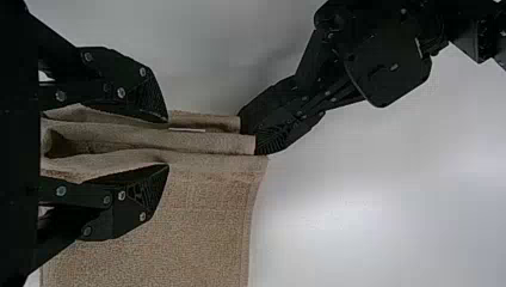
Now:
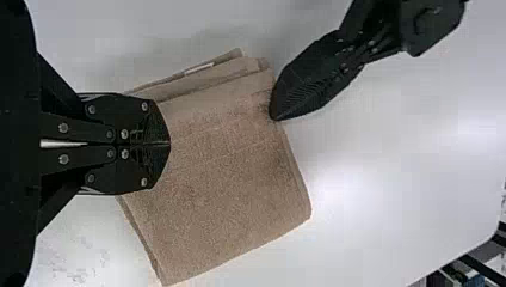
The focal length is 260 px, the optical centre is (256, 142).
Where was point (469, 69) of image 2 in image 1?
[468, 112]
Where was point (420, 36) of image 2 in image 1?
[381, 90]
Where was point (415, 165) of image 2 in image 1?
[403, 215]
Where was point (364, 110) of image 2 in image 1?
[339, 154]
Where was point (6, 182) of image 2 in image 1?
on the gripper
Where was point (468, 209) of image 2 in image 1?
[470, 266]
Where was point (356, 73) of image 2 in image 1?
[312, 122]
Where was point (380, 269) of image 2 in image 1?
out of view
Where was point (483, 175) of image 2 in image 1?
[489, 228]
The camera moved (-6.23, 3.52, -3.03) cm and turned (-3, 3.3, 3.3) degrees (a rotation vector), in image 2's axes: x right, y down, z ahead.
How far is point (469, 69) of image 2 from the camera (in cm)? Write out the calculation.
In image 1: (468, 112)
Lens distortion: small
Corrected for the turn = (468, 112) rotated by (3, -3.3, -3.3) degrees = (443, 88)
Disparity in x = 443 - 469 = -26 px
Pixels from centre = 443 - 256 = 187 px
Depth = (focal length × move right - pixels from centre × move ahead) / disparity = (260 × (-6.23) - 187 × (-3.03)) / (-26) = (-1619.8 - (-566.61)) / (-26) = -1053.19 / (-26) = 40.5 cm
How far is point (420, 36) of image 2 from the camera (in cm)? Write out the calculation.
In image 1: (381, 90)
Lens distortion: small
Corrected for the turn = (381, 90) rotated by (3, -3.3, -3.3) degrees = (361, 71)
Disparity in x = 361 - 420 = -59 px
Pixels from centre = 361 - 256 = 105 px
Depth = (focal length × move right - pixels from centre × move ahead) / disparity = (260 × (-6.23) - 105 × (-3.03)) / (-59) = (-1619.8 - (-318.15)) / (-59) = -1301.65 / (-59) = 22.1 cm
